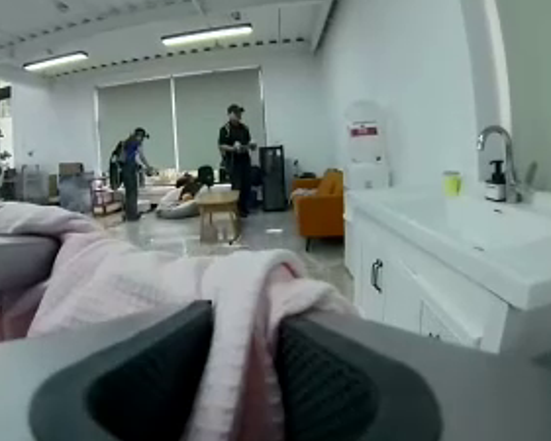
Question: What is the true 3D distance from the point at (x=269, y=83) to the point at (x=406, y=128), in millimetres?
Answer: 3152 millimetres.

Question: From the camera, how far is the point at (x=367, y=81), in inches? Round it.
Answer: 94 inches.

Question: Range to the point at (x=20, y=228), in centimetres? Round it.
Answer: 14 centimetres.

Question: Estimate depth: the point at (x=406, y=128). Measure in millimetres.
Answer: 1754 millimetres.

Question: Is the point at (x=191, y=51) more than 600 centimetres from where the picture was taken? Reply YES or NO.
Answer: NO.

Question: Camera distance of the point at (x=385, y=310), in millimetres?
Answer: 1022 millimetres.

